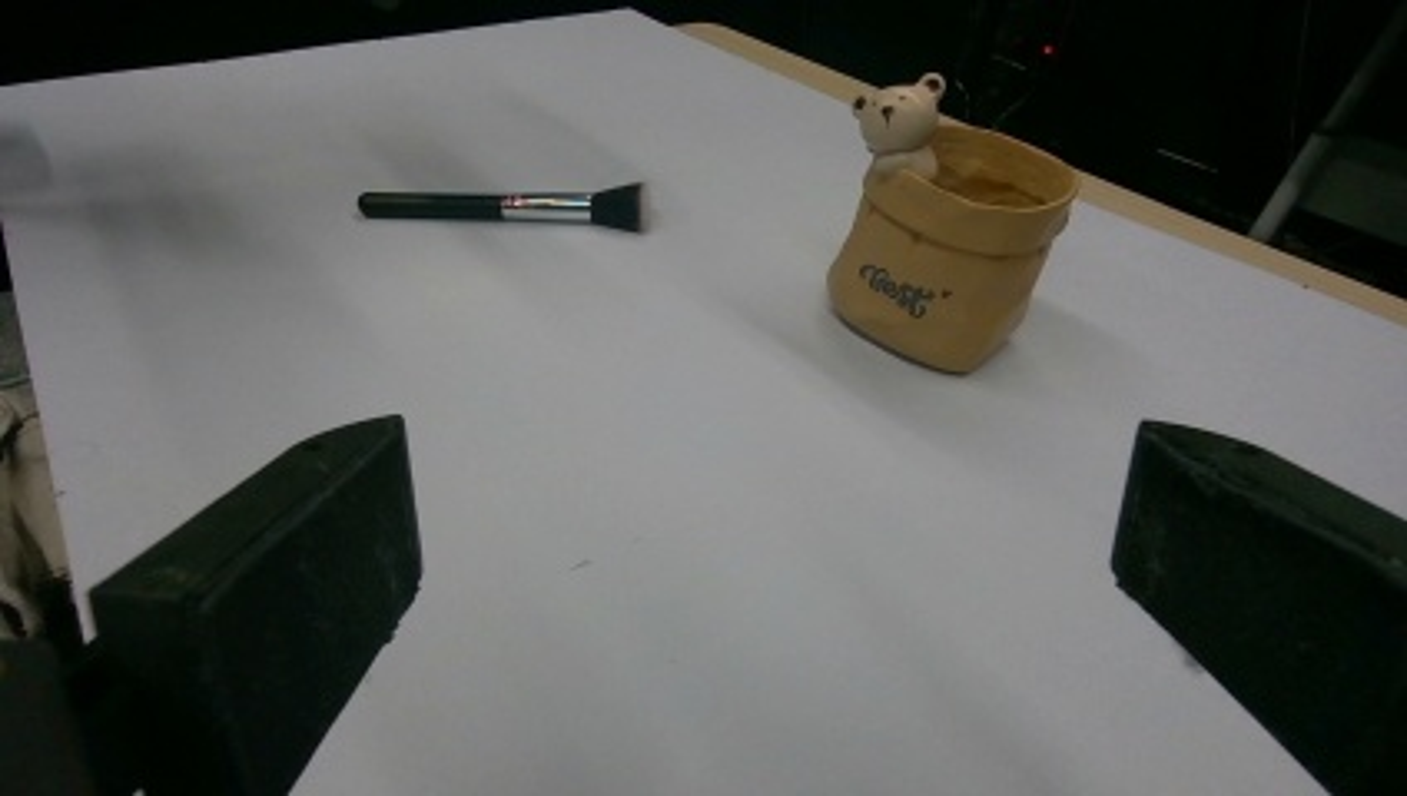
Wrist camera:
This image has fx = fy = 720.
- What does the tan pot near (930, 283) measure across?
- The real-world width of the tan pot near (930, 283) is close to 7.2 cm.
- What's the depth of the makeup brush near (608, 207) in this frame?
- The range from the camera to the makeup brush near (608, 207) is 36.9 cm.
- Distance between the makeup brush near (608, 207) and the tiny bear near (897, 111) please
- Measured point to point, the makeup brush near (608, 207) and the tiny bear near (897, 111) are 16.3 cm apart.
